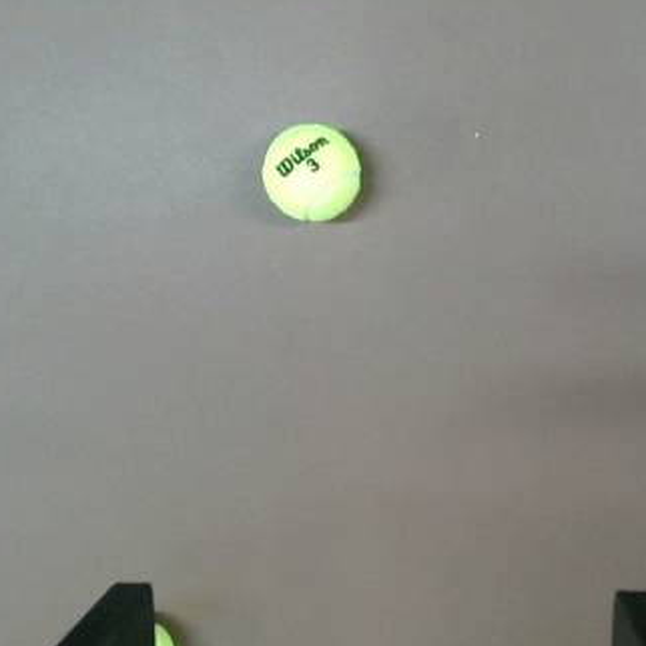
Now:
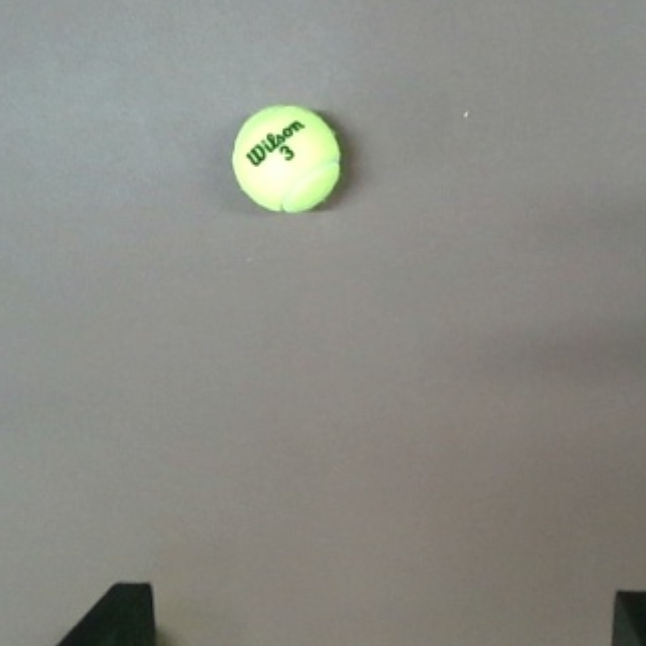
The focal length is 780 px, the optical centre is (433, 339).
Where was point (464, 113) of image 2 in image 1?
[474, 133]
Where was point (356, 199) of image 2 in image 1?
[375, 210]
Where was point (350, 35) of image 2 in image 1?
[371, 61]
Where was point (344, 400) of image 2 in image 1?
[359, 399]
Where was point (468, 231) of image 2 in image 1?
[477, 242]
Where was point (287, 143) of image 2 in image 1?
[313, 156]
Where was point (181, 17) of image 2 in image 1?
[218, 44]
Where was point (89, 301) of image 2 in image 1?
[124, 304]
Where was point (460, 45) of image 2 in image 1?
[471, 71]
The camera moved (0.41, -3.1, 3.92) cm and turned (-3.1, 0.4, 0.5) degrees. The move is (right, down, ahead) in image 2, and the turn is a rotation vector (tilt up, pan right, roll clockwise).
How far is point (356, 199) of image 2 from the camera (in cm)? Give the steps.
Same point in image 1: (375, 210)
Lens distortion: small
With the camera's turn undone = (375, 210) rotated by (3.1, -0.4, -0.5) degrees = (368, 167)
Parallax in y = 167 − 199 = -32 px
Pixels from centre = 167 − 339 = -172 px
Depth = (focal length × move down − pixels from centre × move ahead) ÷ parallax = (780 × (-3.1) − (-172) × 3.92) ÷ (-32) = (-2418 − (-674.24)) ÷ (-32) = -1743.76 ÷ (-32) = 54.5 cm
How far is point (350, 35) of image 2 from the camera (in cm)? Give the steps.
Same point in image 1: (371, 61)
Lens distortion: small
With the camera's turn undone = (371, 61) rotated by (3.1, -0.4, -0.5) degrees = (361, 13)
Parallax in y = 13 − 35 = -22 px
Pixels from centre = 13 − 339 = -326 px
Depth = (focal length × move down − pixels from centre × move ahead) ÷ parallax = (780 × (-3.1) − (-326) × 3.92) ÷ (-22) = (-2418 − (-1277.92)) ÷ (-22) = -1140.08 ÷ (-22) = 51.8 cm
